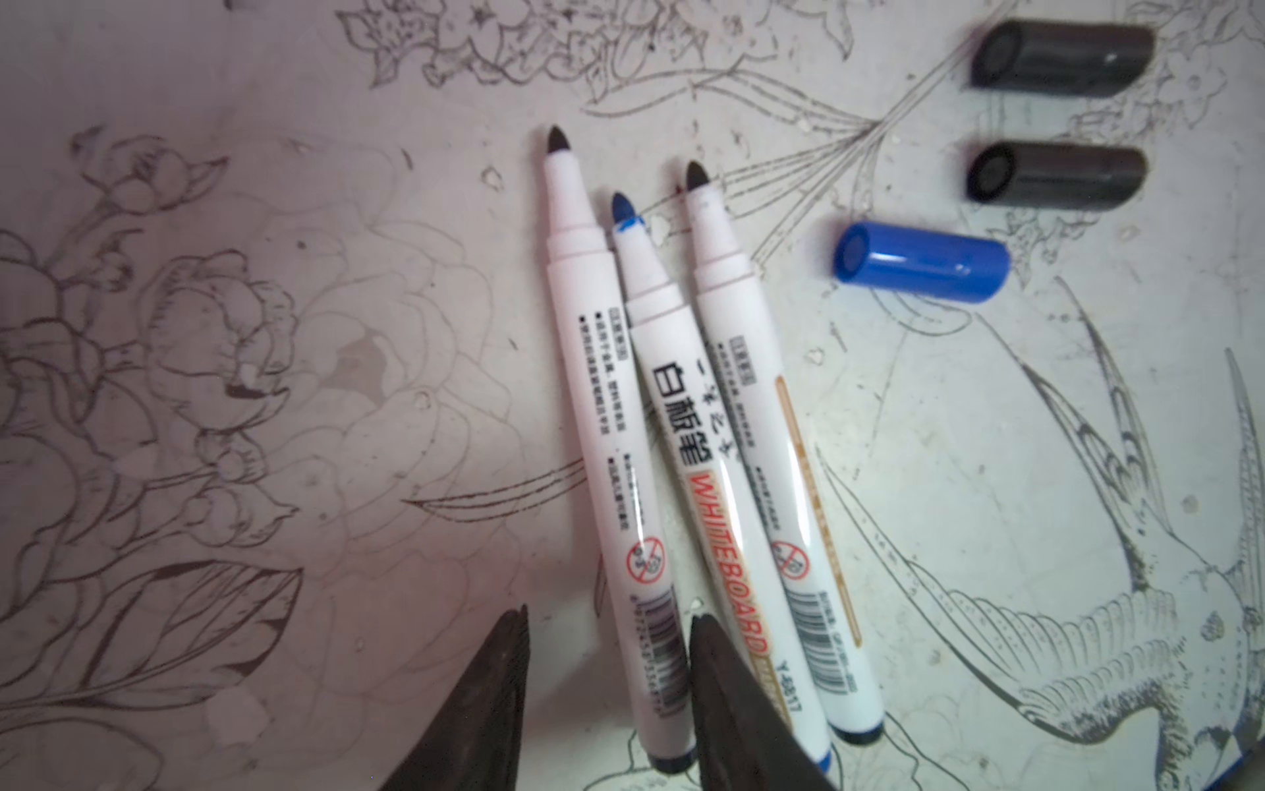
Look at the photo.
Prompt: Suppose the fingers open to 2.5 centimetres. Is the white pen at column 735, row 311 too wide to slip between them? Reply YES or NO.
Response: NO

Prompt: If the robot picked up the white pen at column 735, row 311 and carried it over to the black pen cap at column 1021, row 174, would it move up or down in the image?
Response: up

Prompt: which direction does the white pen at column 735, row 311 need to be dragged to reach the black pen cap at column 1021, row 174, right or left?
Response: right

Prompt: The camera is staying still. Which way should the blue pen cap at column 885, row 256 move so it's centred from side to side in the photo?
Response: left

